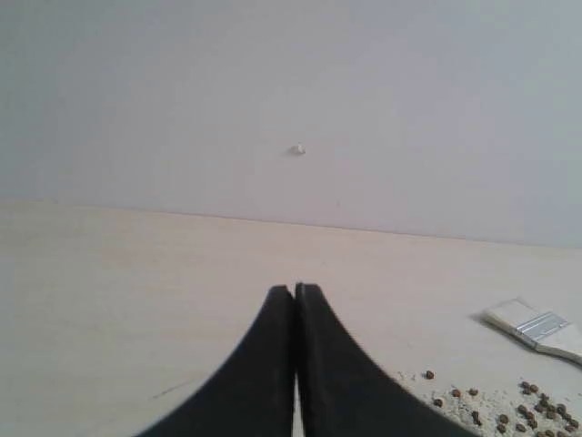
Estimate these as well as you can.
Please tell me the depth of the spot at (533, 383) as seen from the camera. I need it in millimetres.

431 millimetres

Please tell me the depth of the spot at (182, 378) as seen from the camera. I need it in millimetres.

374 millimetres

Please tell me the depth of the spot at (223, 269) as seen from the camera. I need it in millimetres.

546 millimetres

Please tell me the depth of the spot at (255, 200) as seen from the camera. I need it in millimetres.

689 millimetres

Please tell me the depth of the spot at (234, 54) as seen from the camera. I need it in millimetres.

601 millimetres

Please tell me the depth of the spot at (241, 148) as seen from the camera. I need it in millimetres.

654 millimetres

